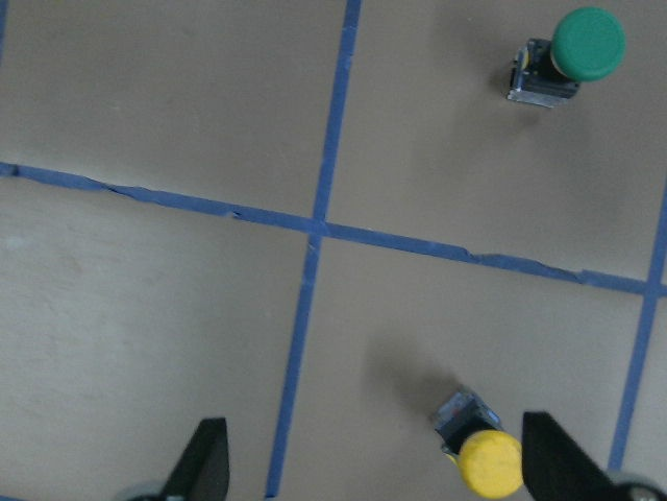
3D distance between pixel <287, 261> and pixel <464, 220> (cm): 12.7
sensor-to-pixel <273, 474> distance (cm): 35.1
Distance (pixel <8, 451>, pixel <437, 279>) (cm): 33.6
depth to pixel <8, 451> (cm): 35.2
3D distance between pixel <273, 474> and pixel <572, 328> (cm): 23.8
